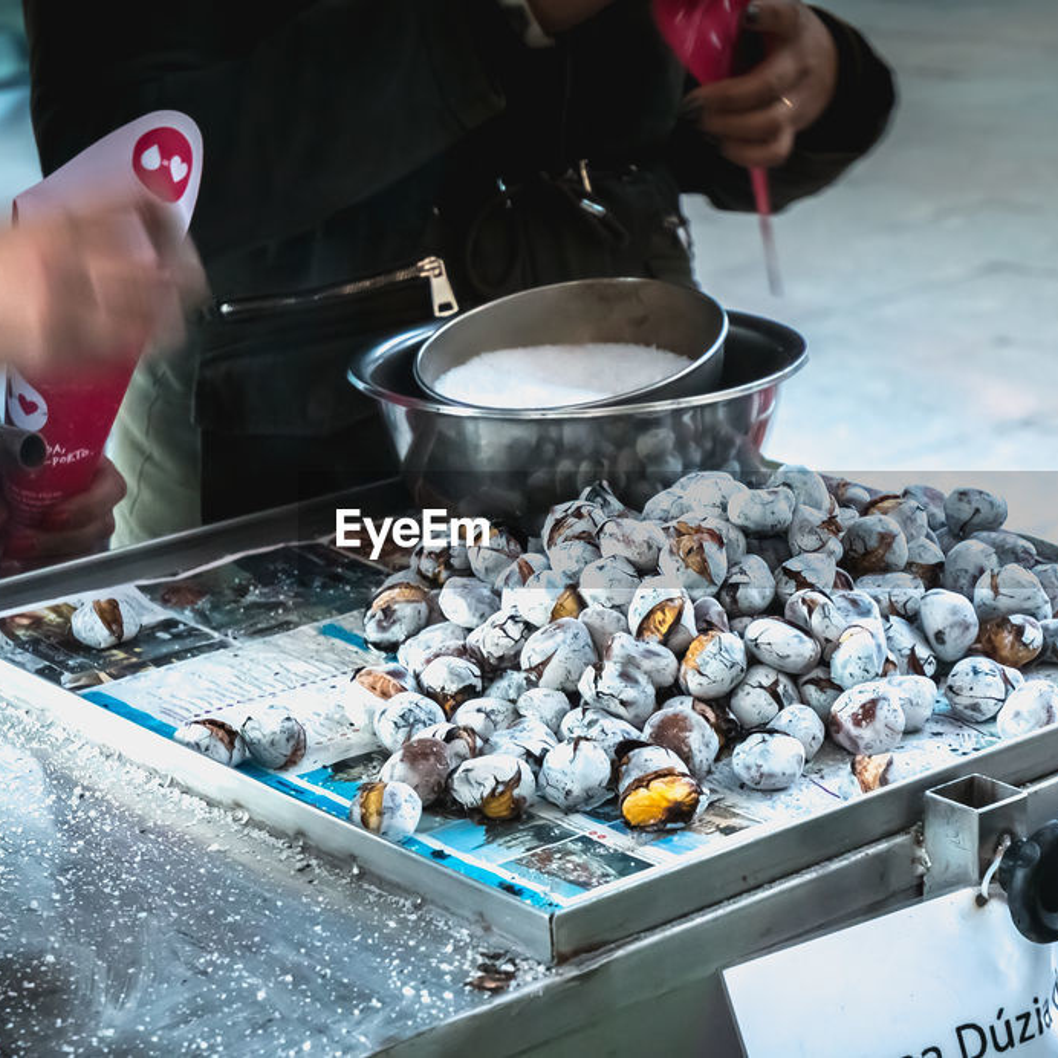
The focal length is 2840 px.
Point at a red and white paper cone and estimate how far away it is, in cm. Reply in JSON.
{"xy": [95, 387], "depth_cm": 149.1}
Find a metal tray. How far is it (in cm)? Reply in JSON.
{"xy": [496, 904], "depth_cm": 112.1}
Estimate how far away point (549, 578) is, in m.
1.335
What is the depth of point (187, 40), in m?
1.512
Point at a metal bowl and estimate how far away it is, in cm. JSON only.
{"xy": [575, 439], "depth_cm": 139.1}
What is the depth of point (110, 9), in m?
1.500
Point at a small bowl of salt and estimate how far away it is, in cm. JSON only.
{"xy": [577, 347], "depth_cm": 149.4}
